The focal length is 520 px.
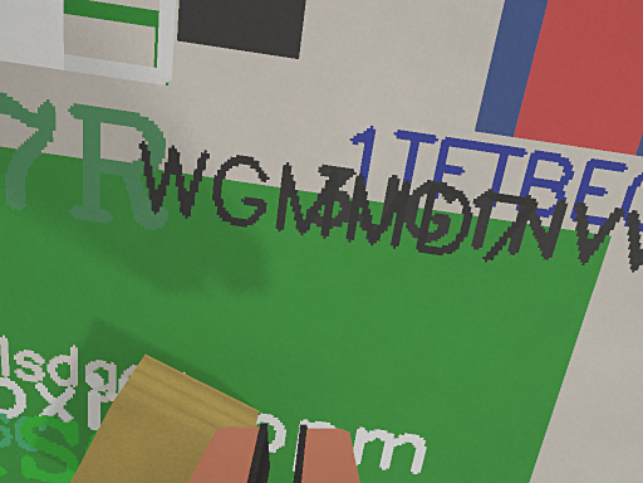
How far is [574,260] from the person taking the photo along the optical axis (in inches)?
4.32

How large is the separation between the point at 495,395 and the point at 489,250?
36mm

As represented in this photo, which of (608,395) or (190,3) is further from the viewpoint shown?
(608,395)

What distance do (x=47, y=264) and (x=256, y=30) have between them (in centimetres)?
6.7

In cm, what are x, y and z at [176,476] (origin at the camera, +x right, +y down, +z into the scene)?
(-3.0, 4.8, 10.8)

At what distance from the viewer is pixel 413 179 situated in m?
0.105

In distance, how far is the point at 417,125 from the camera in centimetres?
10.2

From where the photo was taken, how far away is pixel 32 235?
0.111m

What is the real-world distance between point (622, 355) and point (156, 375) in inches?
4.08

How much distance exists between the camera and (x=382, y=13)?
0.096 meters

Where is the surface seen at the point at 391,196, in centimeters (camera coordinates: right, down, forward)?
(1.4, -0.9, 10.6)

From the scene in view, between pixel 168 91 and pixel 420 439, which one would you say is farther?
pixel 420 439

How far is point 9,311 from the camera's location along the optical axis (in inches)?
4.61

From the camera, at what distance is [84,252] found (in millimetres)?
112

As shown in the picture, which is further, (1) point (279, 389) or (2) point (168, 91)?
(1) point (279, 389)

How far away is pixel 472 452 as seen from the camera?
4.94 inches

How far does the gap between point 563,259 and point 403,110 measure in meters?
0.046

